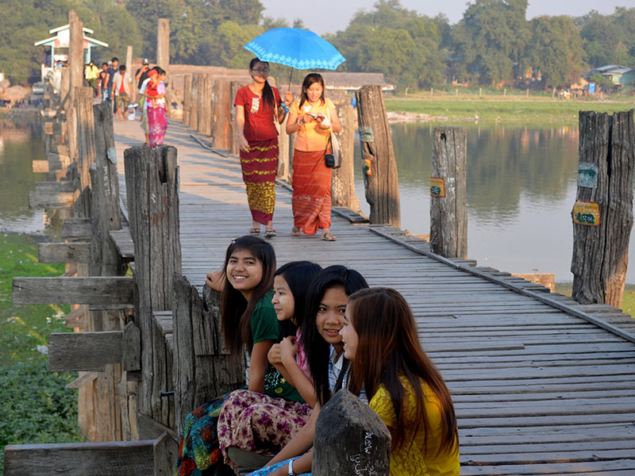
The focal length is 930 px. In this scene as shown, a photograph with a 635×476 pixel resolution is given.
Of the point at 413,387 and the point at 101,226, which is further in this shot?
the point at 101,226

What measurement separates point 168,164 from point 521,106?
160ft

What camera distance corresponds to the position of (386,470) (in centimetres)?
174

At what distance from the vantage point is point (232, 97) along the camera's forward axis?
1413cm

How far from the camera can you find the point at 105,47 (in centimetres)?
5578

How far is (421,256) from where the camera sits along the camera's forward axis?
7.20 m

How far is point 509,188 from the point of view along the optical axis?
2773 cm

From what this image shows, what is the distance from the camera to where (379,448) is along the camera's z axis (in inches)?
67.0

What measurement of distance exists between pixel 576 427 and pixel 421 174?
24.9 m

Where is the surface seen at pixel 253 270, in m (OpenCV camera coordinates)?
(-0.26, 0.13, 3.79)

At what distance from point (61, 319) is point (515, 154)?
24.8 metres

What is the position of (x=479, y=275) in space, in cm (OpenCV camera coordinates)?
(112, 26, 648)

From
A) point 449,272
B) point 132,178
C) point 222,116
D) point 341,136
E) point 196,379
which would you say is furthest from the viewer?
point 222,116

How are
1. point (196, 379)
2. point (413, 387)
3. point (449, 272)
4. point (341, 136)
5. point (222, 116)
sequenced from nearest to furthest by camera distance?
point (413, 387), point (196, 379), point (449, 272), point (341, 136), point (222, 116)

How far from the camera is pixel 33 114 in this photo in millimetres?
46312

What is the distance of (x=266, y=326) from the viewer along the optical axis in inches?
142

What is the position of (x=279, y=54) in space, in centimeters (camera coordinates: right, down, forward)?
(-32, -151, 766)

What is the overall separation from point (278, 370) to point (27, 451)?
1.63m

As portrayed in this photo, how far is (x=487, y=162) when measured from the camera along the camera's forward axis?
32.9 meters

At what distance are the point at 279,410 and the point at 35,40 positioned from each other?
51940 mm

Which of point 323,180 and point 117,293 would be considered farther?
point 323,180

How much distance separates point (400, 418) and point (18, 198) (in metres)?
24.7

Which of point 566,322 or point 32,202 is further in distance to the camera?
point 32,202
